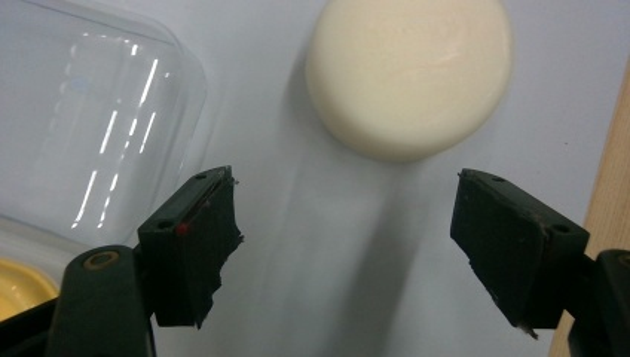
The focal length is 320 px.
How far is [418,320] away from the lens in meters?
0.127

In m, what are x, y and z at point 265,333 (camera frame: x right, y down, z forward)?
(-0.020, 0.063, 0.131)

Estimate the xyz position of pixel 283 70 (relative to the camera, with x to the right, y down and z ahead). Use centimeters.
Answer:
(-1.4, -4.5, 13.5)

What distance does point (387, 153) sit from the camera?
0.342 ft

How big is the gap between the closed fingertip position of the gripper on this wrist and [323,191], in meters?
0.020

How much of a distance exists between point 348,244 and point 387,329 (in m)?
0.037

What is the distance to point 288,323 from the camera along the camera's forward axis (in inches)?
5.12

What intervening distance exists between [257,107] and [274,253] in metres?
0.061

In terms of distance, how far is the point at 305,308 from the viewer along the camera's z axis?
130 millimetres

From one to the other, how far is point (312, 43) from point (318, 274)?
8.6 centimetres

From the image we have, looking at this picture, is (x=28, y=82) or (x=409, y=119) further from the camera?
(x=28, y=82)

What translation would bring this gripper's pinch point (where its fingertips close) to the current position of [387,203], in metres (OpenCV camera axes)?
(0.019, 0.002, 0.017)

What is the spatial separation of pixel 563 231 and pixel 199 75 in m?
0.135

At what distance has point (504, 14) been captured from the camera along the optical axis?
0.098m

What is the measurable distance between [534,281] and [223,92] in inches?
4.87

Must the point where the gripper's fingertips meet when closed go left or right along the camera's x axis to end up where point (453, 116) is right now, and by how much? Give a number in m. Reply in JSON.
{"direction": "right", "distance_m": 0.032}

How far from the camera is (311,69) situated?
4.01 inches

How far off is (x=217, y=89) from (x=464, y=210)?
0.106 meters

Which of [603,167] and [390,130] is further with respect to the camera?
[603,167]

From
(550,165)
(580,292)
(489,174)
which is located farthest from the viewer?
(550,165)

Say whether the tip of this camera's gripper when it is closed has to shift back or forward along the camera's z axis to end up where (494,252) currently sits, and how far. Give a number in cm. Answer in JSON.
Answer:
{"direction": "back", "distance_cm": 3.6}

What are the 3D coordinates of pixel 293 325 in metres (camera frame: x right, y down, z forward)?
(-0.009, 0.059, 0.130)

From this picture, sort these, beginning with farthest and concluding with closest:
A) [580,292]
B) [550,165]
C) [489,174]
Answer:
[550,165] → [489,174] → [580,292]

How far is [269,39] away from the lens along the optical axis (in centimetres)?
13.7

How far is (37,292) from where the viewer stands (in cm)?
10.3

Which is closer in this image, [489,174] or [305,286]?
[489,174]

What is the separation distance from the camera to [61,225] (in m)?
0.137
